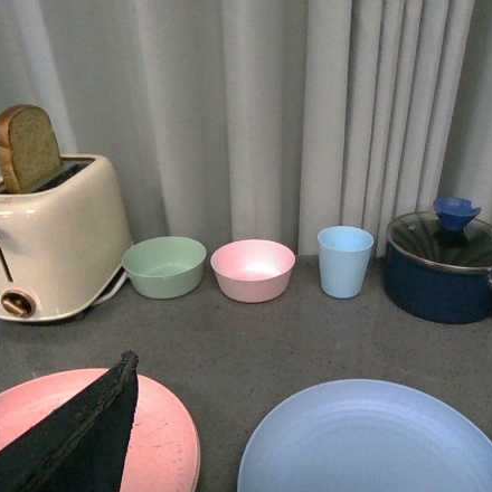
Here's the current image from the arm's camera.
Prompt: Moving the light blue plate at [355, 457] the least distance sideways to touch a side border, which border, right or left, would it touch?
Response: right

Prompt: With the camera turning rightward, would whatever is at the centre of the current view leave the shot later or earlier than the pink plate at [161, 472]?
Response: later

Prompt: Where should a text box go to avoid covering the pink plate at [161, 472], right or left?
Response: right

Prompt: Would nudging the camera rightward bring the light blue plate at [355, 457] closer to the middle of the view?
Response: yes

